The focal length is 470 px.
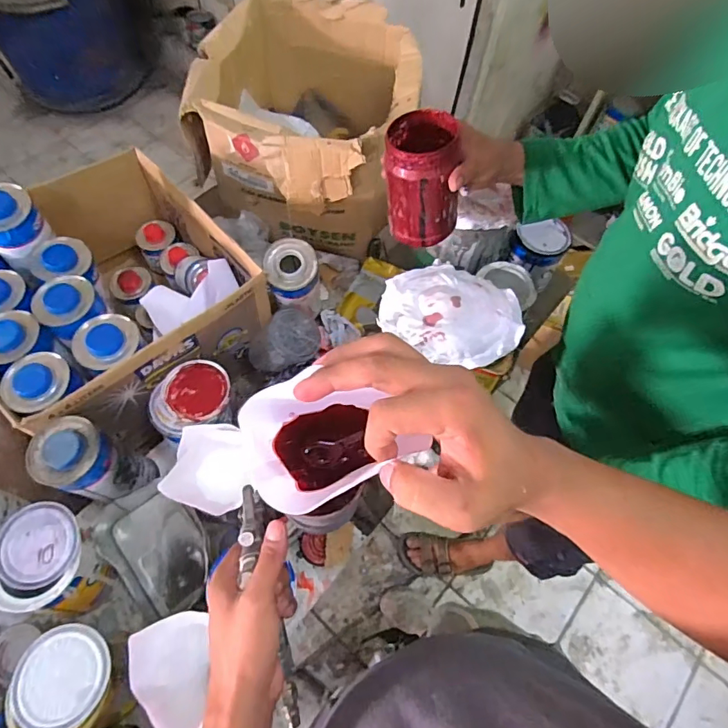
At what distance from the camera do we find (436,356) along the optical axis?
1.812ft

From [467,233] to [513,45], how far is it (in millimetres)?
800

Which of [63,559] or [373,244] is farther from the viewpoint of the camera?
[373,244]

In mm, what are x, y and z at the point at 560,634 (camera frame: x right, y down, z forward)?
(561, 774, 1371)

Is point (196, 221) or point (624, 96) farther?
point (624, 96)

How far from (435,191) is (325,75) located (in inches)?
26.21

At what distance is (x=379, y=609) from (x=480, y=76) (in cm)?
146.7

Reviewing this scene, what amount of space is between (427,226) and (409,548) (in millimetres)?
1015

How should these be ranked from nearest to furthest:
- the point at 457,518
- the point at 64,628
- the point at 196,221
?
1. the point at 457,518
2. the point at 64,628
3. the point at 196,221

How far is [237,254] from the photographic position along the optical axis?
0.73m

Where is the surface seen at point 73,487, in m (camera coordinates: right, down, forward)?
(-0.350, 0.149, 0.559)

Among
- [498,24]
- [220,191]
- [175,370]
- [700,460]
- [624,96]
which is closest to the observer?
[700,460]

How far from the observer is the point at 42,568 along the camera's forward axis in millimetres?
555

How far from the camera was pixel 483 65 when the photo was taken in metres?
1.23

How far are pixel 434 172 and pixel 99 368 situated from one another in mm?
501

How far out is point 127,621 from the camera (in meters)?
0.65

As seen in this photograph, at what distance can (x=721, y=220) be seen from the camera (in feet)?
1.20

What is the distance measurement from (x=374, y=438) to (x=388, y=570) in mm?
1231

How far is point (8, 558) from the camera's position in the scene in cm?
55.5

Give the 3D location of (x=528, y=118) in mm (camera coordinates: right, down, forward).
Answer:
(583, -875, 1698)

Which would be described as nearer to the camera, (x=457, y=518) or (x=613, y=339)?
(x=457, y=518)

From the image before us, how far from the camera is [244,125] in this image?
0.76 meters

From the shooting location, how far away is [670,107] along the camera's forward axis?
47.5cm
